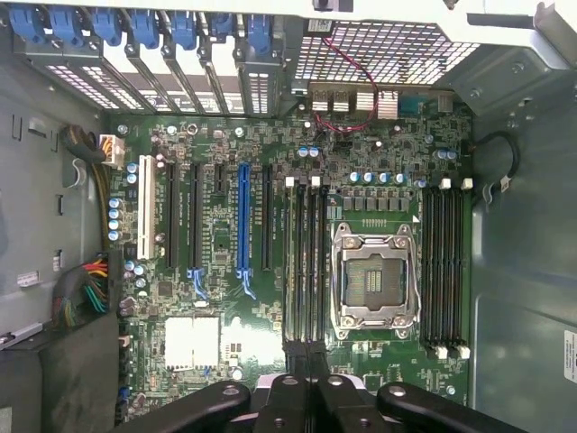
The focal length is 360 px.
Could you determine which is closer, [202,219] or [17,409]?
[17,409]

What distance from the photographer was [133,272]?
0.991 feet

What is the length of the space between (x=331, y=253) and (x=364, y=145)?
10.2cm

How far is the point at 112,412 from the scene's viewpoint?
27.4cm

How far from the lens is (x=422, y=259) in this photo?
0.320m

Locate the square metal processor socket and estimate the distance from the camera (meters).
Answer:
[371,280], 0.317 meters

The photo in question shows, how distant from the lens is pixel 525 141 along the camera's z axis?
262 millimetres

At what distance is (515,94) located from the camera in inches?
9.10

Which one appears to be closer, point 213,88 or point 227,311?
point 213,88

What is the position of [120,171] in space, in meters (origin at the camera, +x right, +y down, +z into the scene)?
(-0.145, -0.042, 0.306)

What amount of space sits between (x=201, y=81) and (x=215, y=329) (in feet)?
0.652

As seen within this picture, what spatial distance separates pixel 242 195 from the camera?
0.307 meters

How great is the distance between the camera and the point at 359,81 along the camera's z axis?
0.281 m

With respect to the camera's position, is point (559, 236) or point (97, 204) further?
point (97, 204)

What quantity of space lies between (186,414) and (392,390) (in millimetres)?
53

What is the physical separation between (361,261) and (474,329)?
0.397 ft

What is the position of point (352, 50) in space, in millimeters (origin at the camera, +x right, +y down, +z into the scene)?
(42, -110, 230)

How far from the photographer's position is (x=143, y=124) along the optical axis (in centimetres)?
30.8
